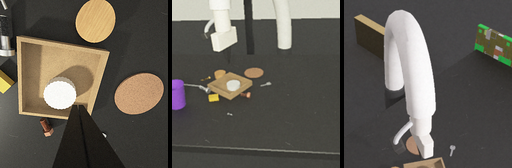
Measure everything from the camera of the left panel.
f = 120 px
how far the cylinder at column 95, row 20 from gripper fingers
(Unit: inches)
4.3in.

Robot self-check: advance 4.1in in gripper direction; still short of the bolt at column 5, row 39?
No.

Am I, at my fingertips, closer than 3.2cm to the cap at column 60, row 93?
No.

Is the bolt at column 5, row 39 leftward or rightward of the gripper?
Left.

